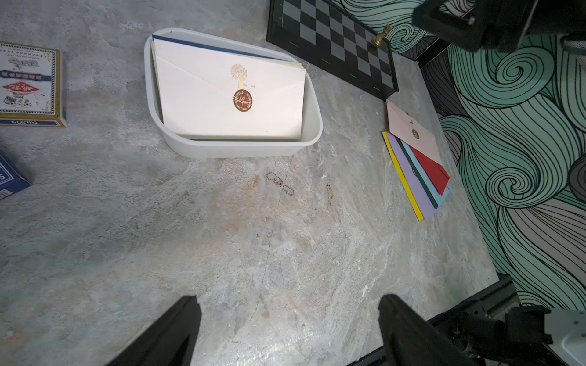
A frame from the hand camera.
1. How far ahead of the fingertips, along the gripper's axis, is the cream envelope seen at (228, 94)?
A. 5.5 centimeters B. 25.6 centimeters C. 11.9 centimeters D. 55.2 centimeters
B.
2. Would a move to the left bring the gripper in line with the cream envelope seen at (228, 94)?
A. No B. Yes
B.
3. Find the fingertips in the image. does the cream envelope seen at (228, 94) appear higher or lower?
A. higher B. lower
A.
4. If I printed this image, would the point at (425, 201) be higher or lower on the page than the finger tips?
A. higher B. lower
A.
